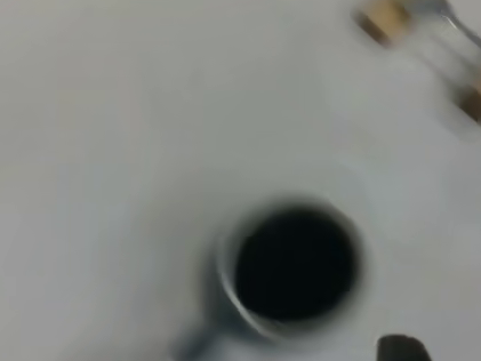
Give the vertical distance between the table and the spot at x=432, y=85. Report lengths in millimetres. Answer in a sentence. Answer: It's 0 mm up.
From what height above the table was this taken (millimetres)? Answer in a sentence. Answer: The camera is at 453 mm.
